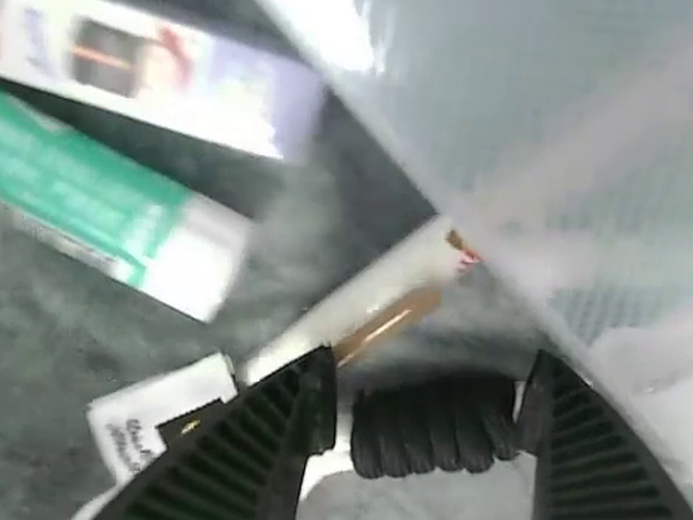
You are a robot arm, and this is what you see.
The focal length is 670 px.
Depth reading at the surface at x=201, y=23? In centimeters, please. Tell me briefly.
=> About 10.8 cm from the camera.
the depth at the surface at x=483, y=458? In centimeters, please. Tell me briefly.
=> Looks like 11.9 cm.
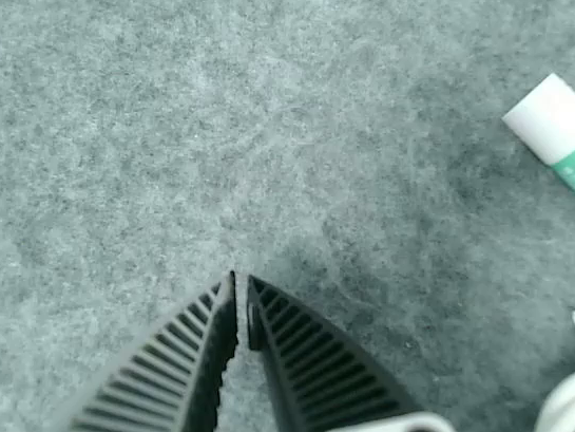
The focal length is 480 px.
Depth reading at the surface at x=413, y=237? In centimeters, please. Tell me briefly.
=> About 14.3 cm from the camera.
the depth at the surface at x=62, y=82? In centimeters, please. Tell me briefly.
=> Looks like 16.1 cm.
